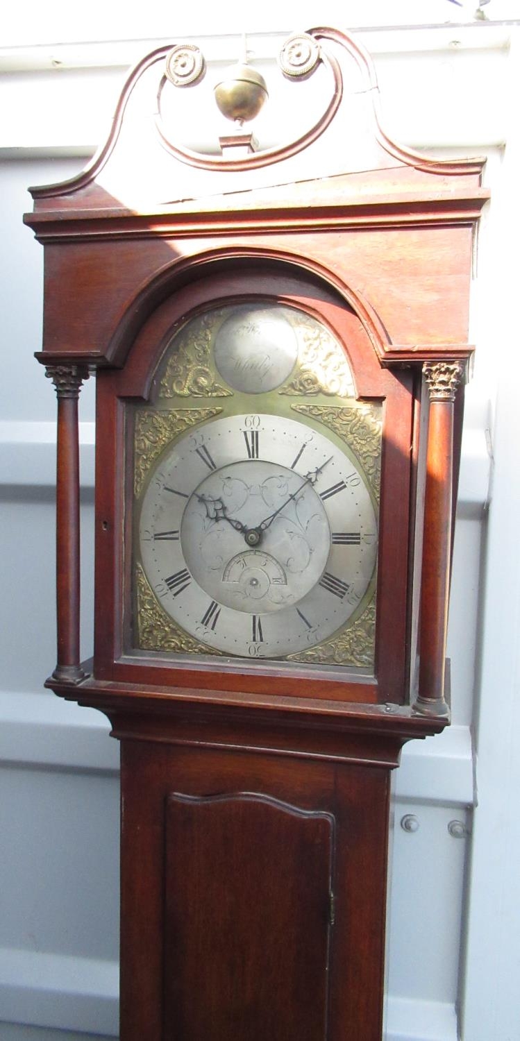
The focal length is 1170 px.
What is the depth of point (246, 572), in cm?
151.0
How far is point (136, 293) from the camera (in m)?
1.471
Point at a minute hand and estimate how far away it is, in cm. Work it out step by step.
Position in the image: (305, 482)
Edges: (257, 530), (332, 456)
Apparent size = √((332 − 257)² + (530 − 456)²) = 105 px
Real size ≈ 13.3 cm
Distance = focal length × real size ÷ apparent size = 1170 × 13.3 ÷ 105 = 148.2 cm
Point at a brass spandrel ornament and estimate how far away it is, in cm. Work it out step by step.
Position in the image: (355, 433)
Edges: (330, 405), (380, 481)
Apparent size = √((380 − 330)² + (481 − 405)²) = 91 px
Real size ≈ 11.5 cm
Distance = focal length × real size ÷ apparent size = 1170 × 11.5 ÷ 91 = 147.9 cm
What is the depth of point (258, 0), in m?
1.953
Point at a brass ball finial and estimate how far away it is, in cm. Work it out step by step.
Position in the image: (241, 91)
Edges: (237, 122), (244, 35)
Apparent size = √((244 − 237)² + (122 − 35)²) = 87 px
Real size ≈ 10.9 cm
Distance = focal length × real size ÷ apparent size = 1170 × 10.9 ÷ 87 = 146.6 cm
